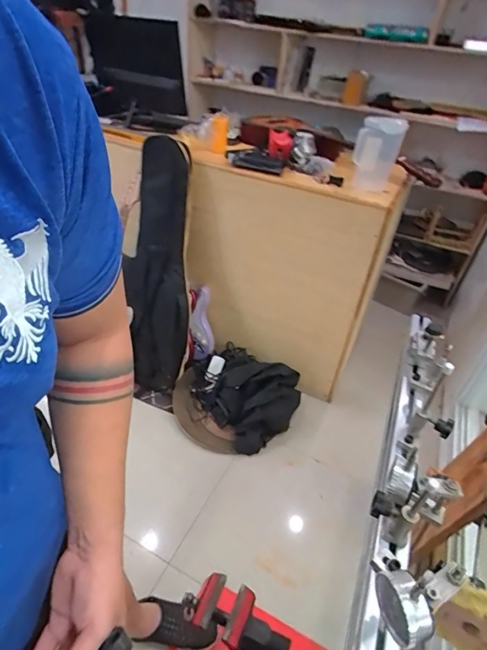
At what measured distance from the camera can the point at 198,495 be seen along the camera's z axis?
1441mm

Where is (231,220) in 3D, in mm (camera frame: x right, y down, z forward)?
(-50, -417, 1558)

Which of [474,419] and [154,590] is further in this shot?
[474,419]

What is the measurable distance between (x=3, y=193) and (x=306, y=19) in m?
2.533

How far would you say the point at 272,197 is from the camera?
1462mm

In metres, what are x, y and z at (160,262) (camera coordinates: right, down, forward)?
(-0.342, -0.256, 1.595)

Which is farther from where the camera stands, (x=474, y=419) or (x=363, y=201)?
(x=474, y=419)

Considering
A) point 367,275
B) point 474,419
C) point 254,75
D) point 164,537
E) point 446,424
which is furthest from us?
point 254,75

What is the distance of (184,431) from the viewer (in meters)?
1.621

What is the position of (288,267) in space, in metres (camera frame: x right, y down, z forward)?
(0.181, -0.233, 1.575)

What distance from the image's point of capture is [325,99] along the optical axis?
7.568ft

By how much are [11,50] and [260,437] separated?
1.551 meters

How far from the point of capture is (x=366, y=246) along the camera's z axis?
139.5cm

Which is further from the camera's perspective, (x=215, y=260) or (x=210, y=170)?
(x=215, y=260)

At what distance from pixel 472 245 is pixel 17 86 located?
2.683 m

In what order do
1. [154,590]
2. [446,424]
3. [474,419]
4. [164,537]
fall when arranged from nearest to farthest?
[446,424] → [154,590] → [164,537] → [474,419]

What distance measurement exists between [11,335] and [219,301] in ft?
5.044

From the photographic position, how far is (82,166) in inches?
9.58

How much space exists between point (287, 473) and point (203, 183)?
1.193 metres

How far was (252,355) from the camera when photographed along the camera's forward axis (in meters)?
1.872

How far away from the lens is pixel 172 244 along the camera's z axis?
1.582 meters

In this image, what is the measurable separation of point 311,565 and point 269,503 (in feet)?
0.799

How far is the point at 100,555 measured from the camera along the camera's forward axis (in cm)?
43.0
